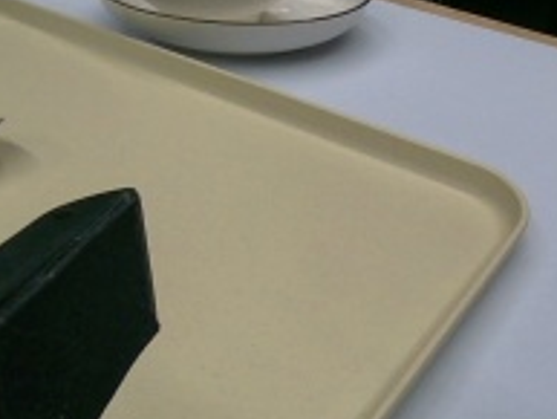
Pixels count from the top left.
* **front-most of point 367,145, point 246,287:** point 246,287
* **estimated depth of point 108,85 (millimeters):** 339
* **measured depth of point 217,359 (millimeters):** 188
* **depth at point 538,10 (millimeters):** 1594
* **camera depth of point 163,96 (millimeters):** 327
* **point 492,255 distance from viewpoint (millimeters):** 217
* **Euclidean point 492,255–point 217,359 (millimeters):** 101
